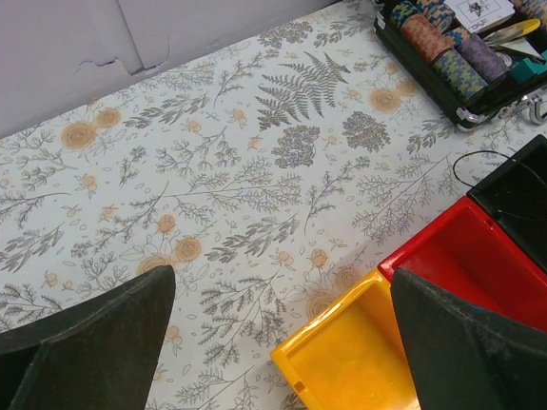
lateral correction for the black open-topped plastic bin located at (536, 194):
right
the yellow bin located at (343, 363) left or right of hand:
right
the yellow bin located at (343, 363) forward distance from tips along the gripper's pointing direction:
5cm
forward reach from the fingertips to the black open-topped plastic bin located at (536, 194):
22cm
